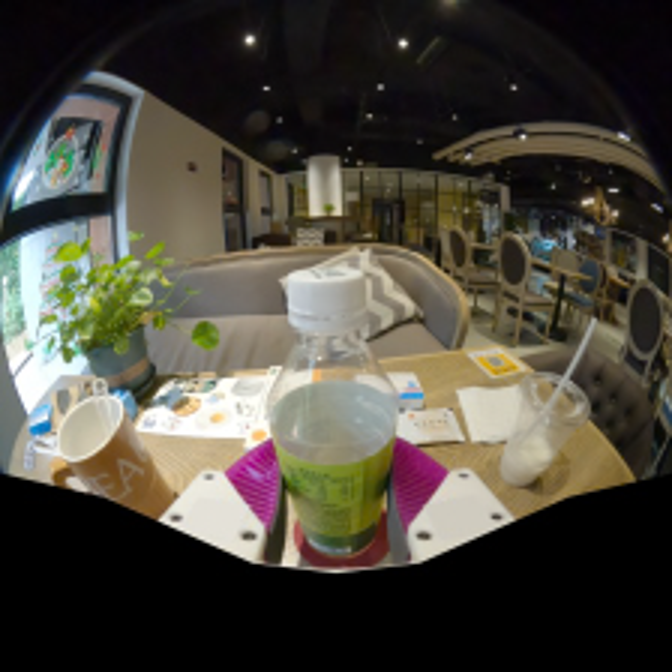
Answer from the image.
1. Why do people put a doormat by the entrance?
A doormat lets people wipe dirt and water off their shoes before going inside.
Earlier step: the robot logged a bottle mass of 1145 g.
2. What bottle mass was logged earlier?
The logged bottle mass was 1145 g.
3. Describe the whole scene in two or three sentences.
A gripper with purple pads holds a clear bottle with a green label over a wooden table in what looks like a café. A mug, a potted plant, papers and a clear cup with a straw are on the table. Behind it are a padded sofa with a zigzag cushion, and more chairs and tables under a dark ceiling with small lights.
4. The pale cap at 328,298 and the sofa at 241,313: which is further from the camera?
sofa
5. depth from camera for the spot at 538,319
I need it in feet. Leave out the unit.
8.4
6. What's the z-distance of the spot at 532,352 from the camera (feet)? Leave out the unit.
6.2
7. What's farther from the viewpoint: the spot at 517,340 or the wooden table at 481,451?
spot at 517,340
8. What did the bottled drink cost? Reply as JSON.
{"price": null, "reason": "The price can't be told from the photo."}
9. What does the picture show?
It shows a wide-angle view of a gripper holding a bottle at a table in a café-like room.
